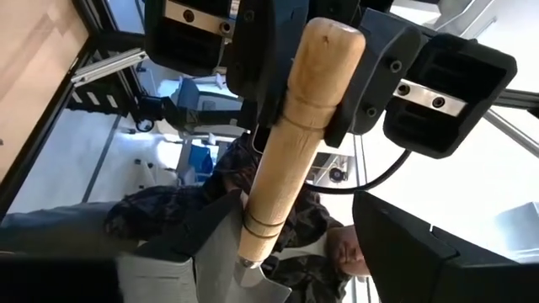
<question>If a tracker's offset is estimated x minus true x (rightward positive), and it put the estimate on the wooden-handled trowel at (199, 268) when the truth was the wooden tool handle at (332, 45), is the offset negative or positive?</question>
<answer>negative</answer>
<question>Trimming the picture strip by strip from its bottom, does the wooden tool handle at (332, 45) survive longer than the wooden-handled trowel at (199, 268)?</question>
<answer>yes</answer>
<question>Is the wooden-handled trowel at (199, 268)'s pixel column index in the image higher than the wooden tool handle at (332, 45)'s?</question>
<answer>no</answer>
